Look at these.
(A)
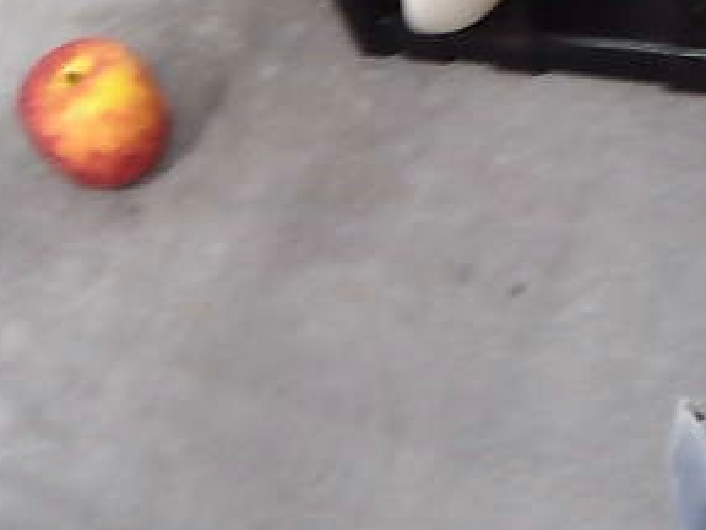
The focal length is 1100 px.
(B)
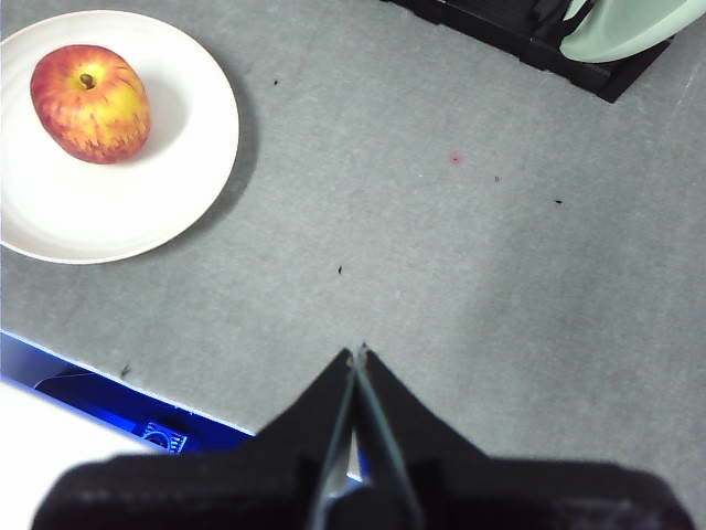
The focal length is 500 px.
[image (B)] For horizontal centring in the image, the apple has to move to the right.
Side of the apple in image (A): left.
